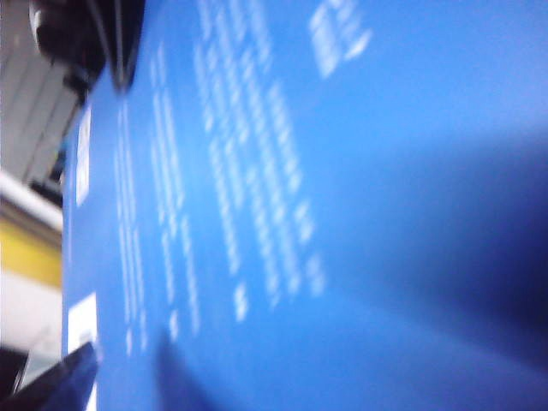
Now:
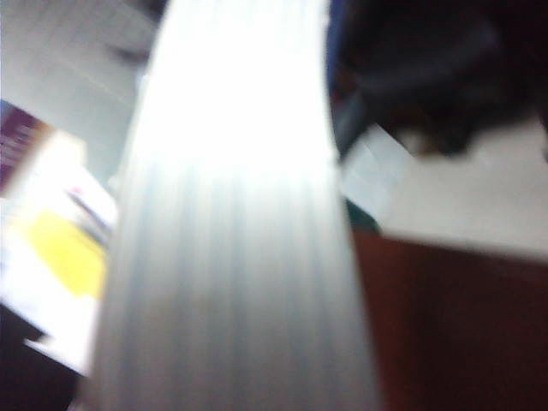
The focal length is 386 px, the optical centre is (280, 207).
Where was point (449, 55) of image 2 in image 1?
out of view
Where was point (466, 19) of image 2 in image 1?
out of view
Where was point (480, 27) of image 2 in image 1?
out of view
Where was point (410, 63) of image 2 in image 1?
out of view
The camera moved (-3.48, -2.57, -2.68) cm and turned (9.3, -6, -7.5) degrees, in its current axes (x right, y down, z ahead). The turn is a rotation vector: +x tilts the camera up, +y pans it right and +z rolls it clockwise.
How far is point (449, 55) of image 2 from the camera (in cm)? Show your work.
Same point in image 1: out of view, so can't triangulate
Estimated depth ≈ 93.0 cm
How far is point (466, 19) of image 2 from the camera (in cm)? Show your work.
Same point in image 1: out of view, so can't triangulate
Estimated depth ≈ 91.9 cm
